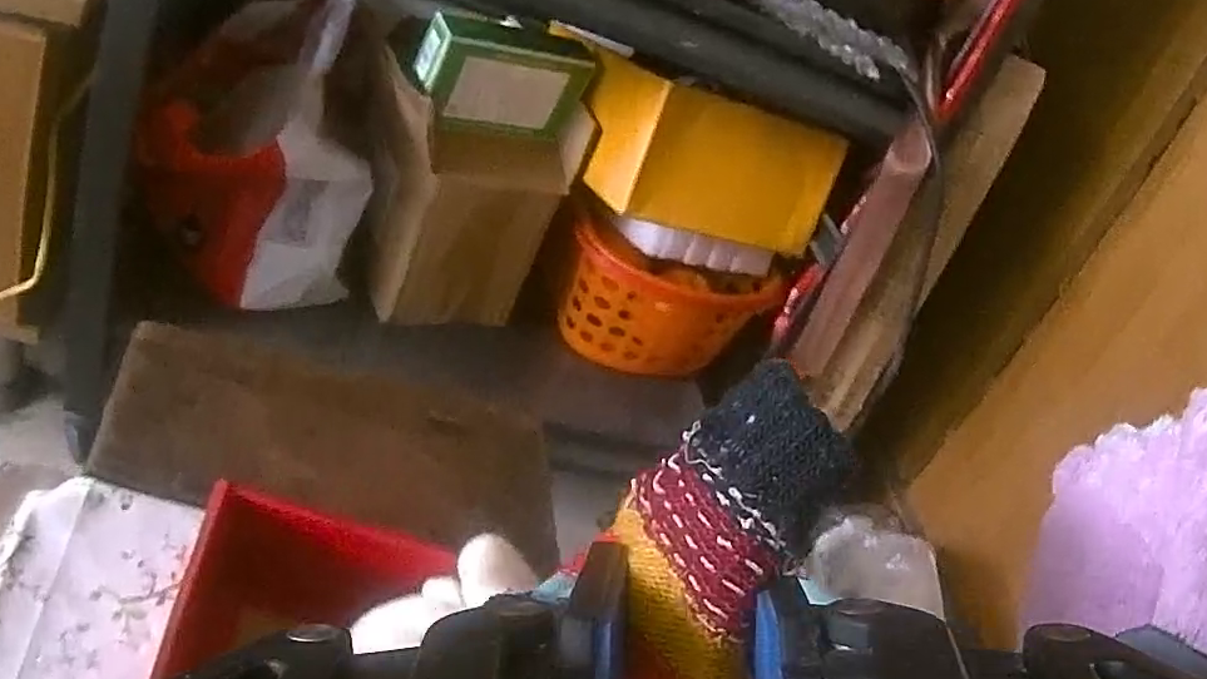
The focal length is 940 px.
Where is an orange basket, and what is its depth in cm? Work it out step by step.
Pixel: (657, 307)
Opposite edges: (565, 280), (736, 334)
Span in the image = √((736 − 565)² + (334 − 280)²) = 179 px
Real span ≈ 17.4 cm
Depth = focal length × real span ÷ span in the image = 940 × 17.4 ÷ 179 = 91.4 cm
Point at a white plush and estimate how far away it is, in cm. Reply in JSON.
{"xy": [481, 569], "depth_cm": 36.5}
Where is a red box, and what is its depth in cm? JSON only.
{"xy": [257, 569], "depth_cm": 38.0}
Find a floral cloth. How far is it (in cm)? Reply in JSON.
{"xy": [43, 584], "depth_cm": 33.7}
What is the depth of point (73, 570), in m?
0.35
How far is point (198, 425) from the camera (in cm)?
47.3
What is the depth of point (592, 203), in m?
0.87
